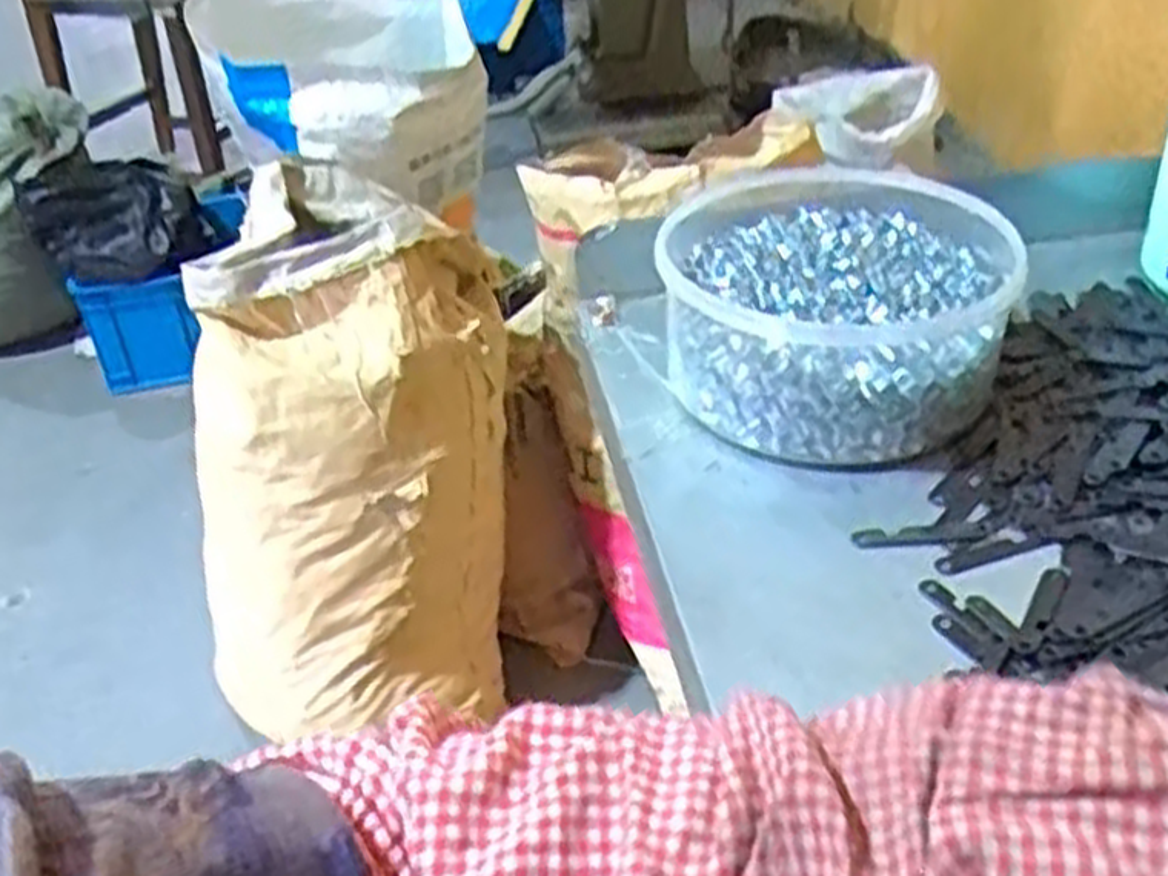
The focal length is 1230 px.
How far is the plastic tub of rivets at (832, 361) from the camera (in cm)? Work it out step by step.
Endpoints: (653, 262), (1027, 262)
True size ≈ 16.5 cm
Size in pixels = 1027 - 653 = 374 px
Depth = focal length · true size / size in pixels = 1230 · 16.5 / 374 = 54.3 cm
